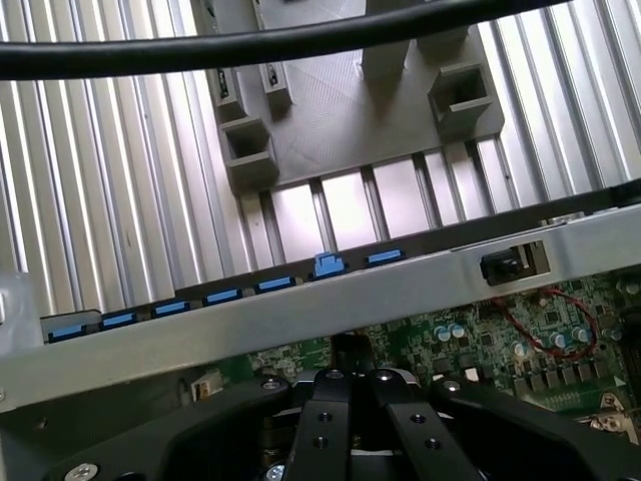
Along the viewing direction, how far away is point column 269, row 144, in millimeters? about 285 mm
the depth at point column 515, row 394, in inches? about 10.0 in
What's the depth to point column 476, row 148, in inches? about 11.5 in
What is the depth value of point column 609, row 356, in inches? about 10.0 in
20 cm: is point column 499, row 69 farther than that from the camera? yes
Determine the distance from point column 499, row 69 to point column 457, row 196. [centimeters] about 10.4 cm
